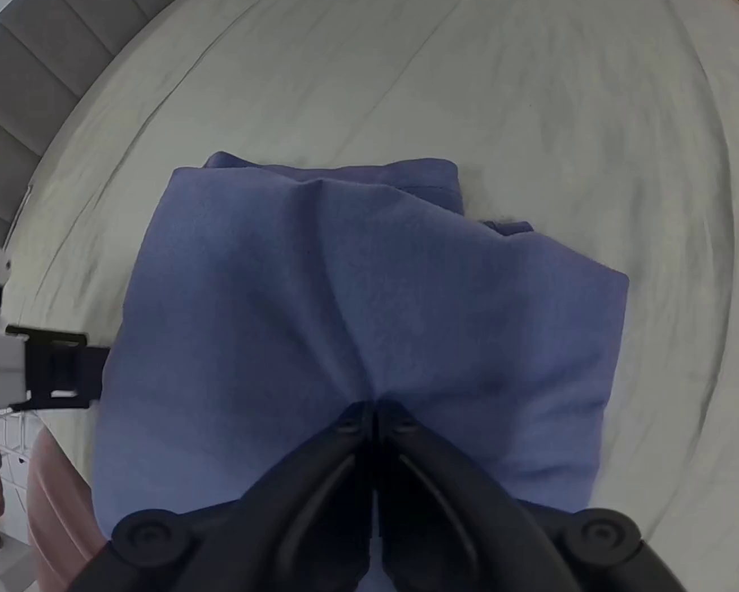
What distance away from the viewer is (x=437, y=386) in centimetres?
10.6

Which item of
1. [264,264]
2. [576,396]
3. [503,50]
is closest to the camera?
[576,396]

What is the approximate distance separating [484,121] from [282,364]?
0.156 m

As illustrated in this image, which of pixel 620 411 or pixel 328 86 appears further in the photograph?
pixel 328 86

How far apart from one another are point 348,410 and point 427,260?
58 millimetres

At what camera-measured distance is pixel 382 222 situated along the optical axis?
115mm

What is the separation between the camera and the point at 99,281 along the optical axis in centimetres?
19.3

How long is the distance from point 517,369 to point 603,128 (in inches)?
5.72

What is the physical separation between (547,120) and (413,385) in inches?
6.04

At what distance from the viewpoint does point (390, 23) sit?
7.67 inches

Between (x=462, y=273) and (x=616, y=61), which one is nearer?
(x=462, y=273)

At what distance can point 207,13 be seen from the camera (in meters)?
0.328

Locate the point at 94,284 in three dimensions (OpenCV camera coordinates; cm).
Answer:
(-22.0, -0.5, 19.5)

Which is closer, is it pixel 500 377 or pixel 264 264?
pixel 500 377

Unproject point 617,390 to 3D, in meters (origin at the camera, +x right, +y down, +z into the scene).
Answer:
(0.100, 0.041, 0.102)

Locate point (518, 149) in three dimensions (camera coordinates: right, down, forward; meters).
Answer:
(0.076, -0.073, 0.139)

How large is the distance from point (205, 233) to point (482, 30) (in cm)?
23.1

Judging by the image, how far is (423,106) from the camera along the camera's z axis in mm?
161

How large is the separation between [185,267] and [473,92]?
0.182m

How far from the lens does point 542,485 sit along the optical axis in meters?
0.091

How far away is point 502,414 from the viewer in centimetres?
9.8

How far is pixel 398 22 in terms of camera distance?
0.193 meters

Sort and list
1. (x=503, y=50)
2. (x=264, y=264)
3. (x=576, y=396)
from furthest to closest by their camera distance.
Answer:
(x=503, y=50), (x=264, y=264), (x=576, y=396)
